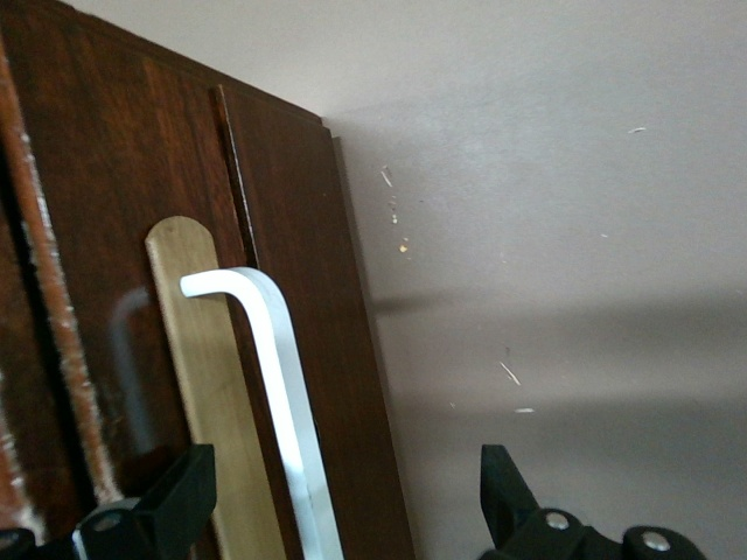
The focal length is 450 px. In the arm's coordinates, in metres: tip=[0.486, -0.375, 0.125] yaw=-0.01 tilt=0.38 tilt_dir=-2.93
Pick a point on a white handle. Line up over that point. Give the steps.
White handle: pixel (260, 296)
Where the gripper would land: (348, 456)
Offset right in the picture ≈ -0.019 m
Offset up in the picture ≈ 0.063 m
Picture right, in the arm's axes = (cos(yaw), sin(yaw)) = (cos(-0.01), sin(-0.01)) = (1.000, -0.010)
Picture up, in the arm's axes = (-sin(yaw), cos(yaw)) = (0.010, 1.000)
Move = offset right × picture right + offset up × picture up = -0.019 × (1.000, -0.010) + 0.063 × (0.010, 1.000) = (-0.018, 0.063) m
New position = tip + move = (0.486, -0.375) + (-0.018, 0.063) = (0.468, -0.312) m
Length of the move = √((-0.018)² + 0.063²) = 0.066 m
Lined up already (within 0.02 m)? 0.066 ≥ 0.02, so no
